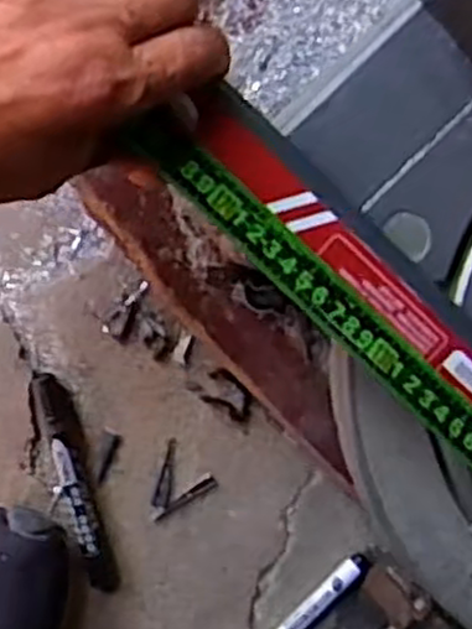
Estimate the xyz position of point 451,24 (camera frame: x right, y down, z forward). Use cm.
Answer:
(10.1, -13.7, 41.8)

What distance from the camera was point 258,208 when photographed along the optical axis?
1.286 feet

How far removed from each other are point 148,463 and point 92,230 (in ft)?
0.466

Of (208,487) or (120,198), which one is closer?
(120,198)

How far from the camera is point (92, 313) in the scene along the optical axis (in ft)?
1.722

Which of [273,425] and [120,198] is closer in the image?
[120,198]

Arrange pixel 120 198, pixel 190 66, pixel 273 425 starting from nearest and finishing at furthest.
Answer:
pixel 190 66, pixel 120 198, pixel 273 425

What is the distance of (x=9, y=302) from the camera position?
20.52 inches

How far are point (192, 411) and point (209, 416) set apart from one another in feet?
0.036

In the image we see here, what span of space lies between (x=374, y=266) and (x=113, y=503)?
23.9 cm

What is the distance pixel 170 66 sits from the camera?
1.128 feet

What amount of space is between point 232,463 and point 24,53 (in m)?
0.306

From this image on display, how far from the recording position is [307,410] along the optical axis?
0.517 metres

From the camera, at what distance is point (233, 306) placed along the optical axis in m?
0.508

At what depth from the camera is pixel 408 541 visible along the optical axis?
0.481 meters

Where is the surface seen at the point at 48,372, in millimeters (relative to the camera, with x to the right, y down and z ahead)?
(-108, 33, 529)

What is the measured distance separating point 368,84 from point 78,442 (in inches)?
10.43

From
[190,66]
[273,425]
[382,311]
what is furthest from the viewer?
[273,425]

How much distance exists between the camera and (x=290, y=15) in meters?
0.486

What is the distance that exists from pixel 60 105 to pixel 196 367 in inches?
9.42

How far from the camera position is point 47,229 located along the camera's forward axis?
1.700 ft

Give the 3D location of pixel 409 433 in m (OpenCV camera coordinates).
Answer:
(0.090, 0.061, 0.475)

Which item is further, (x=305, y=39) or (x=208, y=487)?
(x=208, y=487)
